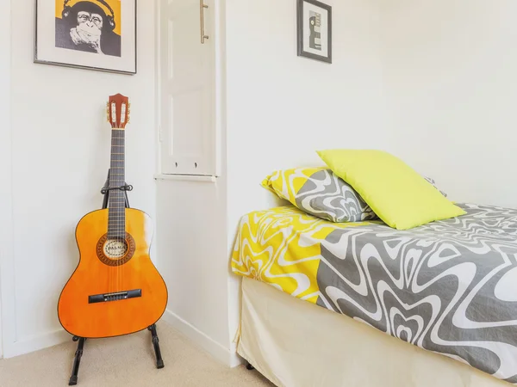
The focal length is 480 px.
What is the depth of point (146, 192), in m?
2.33
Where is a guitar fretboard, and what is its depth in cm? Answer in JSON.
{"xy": [115, 183], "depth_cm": 189.0}
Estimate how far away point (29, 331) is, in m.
2.06
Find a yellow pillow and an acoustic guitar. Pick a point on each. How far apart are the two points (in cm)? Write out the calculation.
Yellow pillow: pixel (390, 187), depth ≈ 169.5 cm
Acoustic guitar: pixel (113, 259), depth ≈ 186.5 cm
Offset across the image ≈ 106.2 cm
Depth offset = 186.5 - 169.5 = 17.0 cm
Total distance = √(offset across the image² + depth offset²) = √(106.2² + 17.0²) = 107.6 cm
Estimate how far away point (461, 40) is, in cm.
218.4
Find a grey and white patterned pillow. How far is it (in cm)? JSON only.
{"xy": [322, 193], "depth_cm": 169.8}
